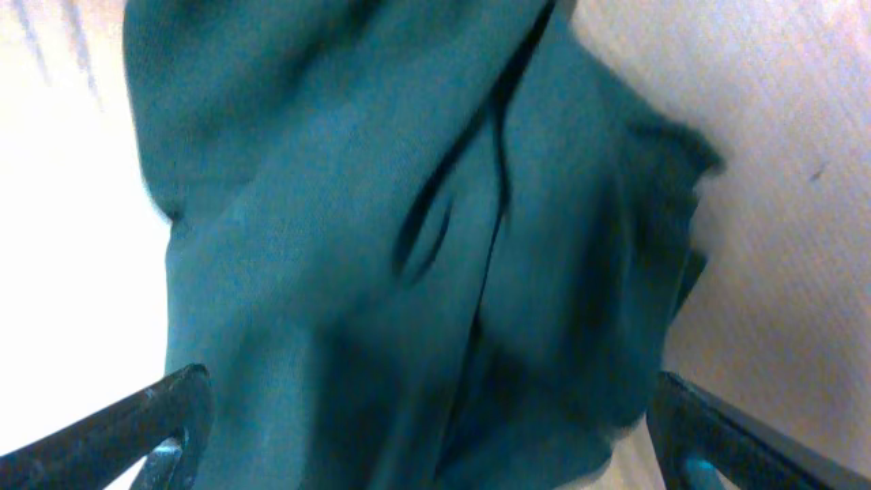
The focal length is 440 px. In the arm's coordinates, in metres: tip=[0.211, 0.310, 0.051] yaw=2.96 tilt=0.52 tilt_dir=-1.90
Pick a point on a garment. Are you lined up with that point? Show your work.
Garment: pixel (442, 311)
Going straight down, the gripper lands at: (420, 366)
Offset right in the picture ≈ 0.007 m
Offset up in the picture ≈ 0.018 m
Picture right, in the arm's axes = (cos(yaw), sin(yaw)) = (cos(2.96), sin(2.96)) = (-0.984, 0.181)
Picture up, in the arm's axes = (-sin(yaw), cos(yaw)) = (-0.181, -0.984)
Move = offset right × picture right + offset up × picture up = 0.007 × (-0.984, 0.181) + 0.018 × (-0.181, -0.984) = (-0.010, -0.016) m
Target = tip + move = (0.211, 0.310) + (-0.010, -0.016) = (0.201, 0.294) m
Distance to move = √((-0.010)² + (-0.016)²) = 0.019 m
Lined up (within 0.02 m)? 0.019 < 0.02, so yes
